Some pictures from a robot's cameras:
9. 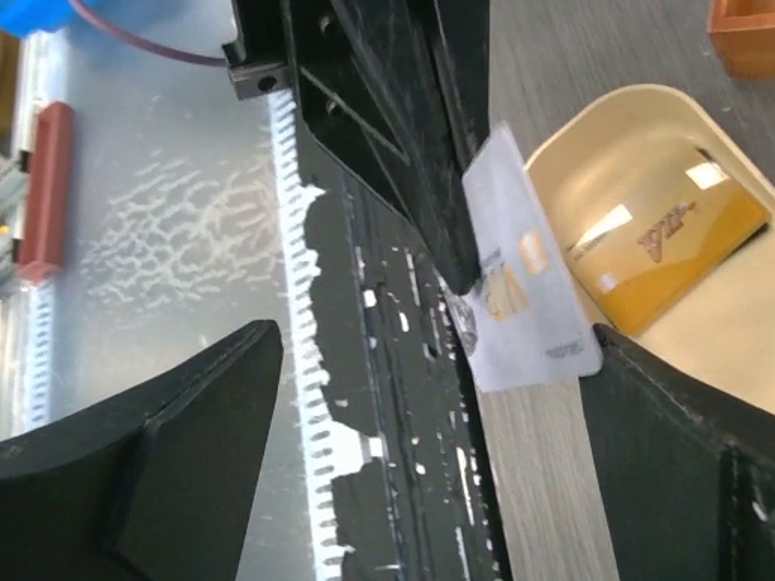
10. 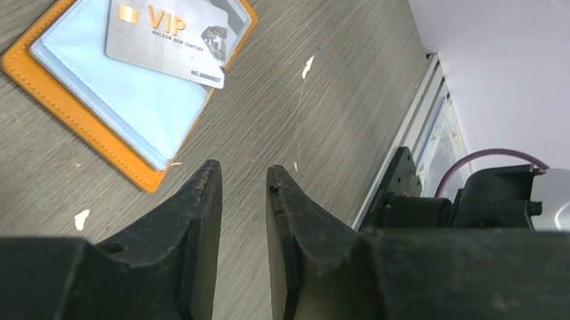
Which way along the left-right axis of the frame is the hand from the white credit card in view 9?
left

